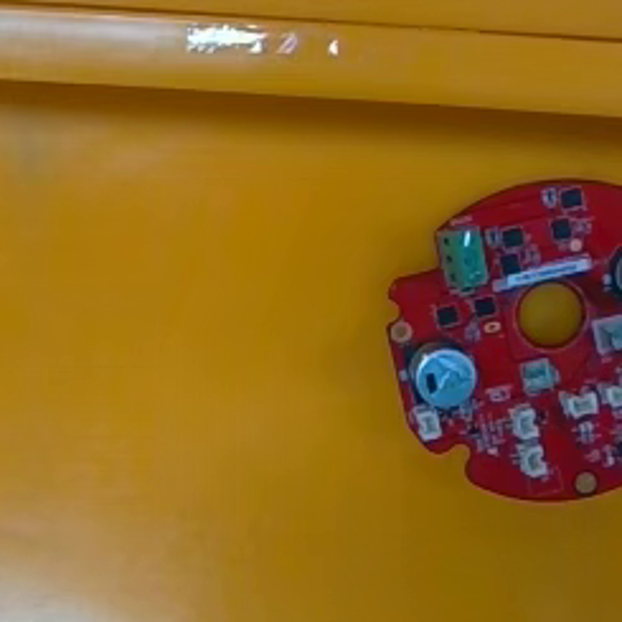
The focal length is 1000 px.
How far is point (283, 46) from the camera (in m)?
0.204
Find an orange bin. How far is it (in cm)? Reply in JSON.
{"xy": [62, 74], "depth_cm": 20.8}
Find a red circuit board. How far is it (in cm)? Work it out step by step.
Location: (613, 402)
Edge pixels: (524, 185), (588, 496)
Size in the image = √((588 − 524)² + (496 − 185)²) = 318 px
Physical size ≈ 9.1 cm
Depth = focal length × physical size / size in the image = 1000 × 9.1 / 318 = 28.6 cm
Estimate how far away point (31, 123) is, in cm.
27.2
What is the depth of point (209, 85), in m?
0.208
